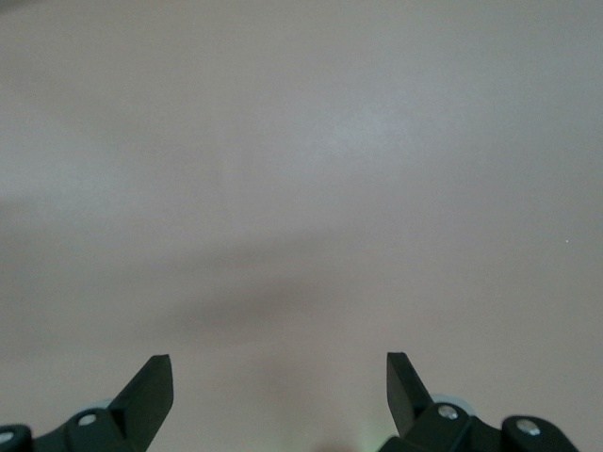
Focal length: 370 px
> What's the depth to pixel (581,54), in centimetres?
It's 58.6 centimetres away.
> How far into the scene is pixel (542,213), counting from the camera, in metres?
About 0.626 metres.
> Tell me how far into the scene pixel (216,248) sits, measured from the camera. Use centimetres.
Depth: 66.8 centimetres.
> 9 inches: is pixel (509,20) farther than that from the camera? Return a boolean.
true
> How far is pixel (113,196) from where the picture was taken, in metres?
About 0.664 metres from the camera.
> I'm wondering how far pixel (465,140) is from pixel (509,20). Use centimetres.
approx 19.9 centimetres
